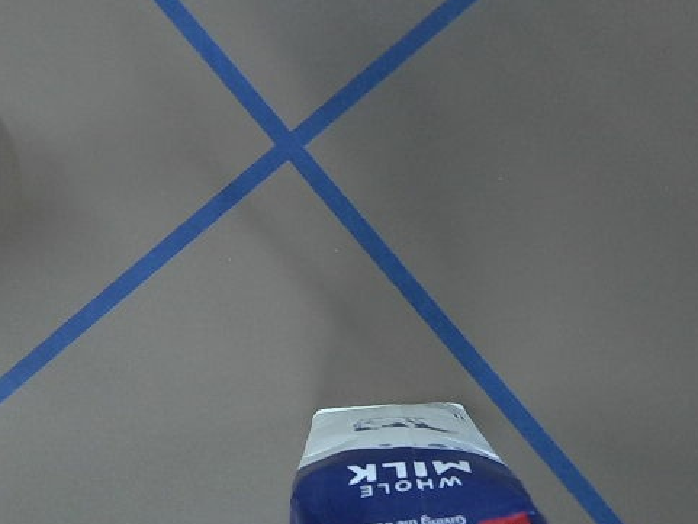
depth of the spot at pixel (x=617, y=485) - 33.7 cm
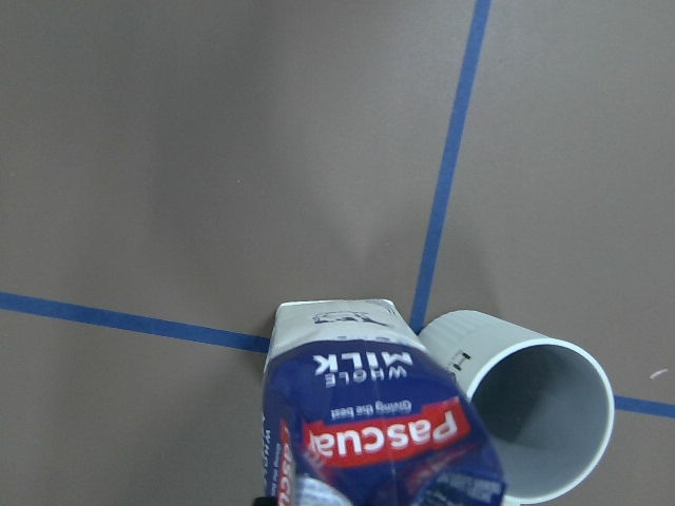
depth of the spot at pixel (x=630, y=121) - 35.0 cm
